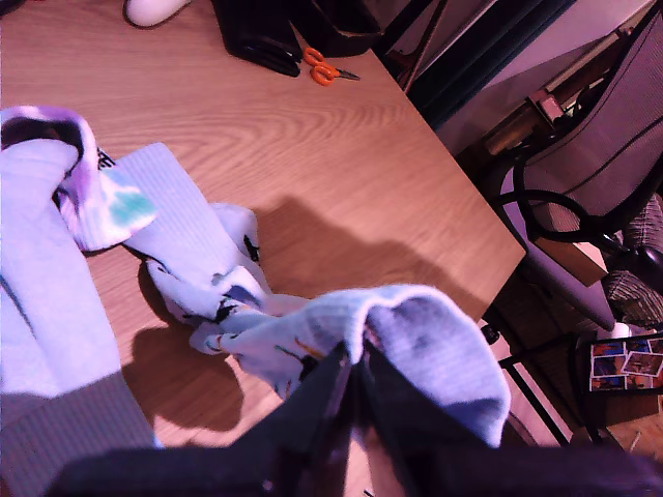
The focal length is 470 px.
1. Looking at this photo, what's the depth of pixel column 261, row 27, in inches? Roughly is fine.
roughly 19 inches
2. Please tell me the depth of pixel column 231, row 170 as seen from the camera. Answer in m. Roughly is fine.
roughly 0.39 metres
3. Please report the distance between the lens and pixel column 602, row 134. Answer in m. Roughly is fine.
roughly 1.18 metres
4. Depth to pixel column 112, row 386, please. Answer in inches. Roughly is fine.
roughly 10 inches
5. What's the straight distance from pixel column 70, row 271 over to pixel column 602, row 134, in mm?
roughly 1267 millimetres
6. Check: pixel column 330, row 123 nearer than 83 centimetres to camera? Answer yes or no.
yes
